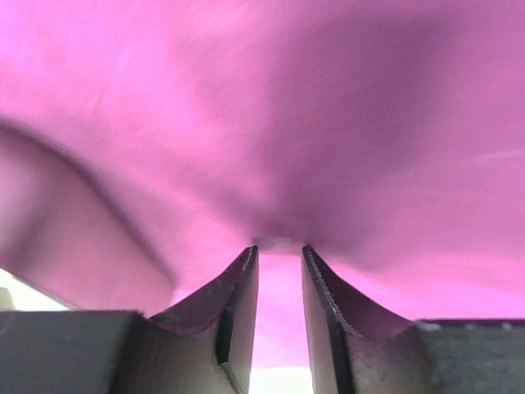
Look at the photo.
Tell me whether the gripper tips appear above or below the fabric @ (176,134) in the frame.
Below.
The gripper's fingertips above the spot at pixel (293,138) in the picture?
No.
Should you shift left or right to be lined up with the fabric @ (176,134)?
Left.
